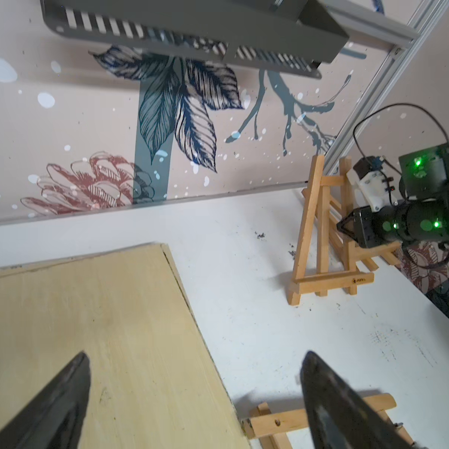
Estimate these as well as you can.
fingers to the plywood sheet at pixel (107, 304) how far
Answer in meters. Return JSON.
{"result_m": 0.323}
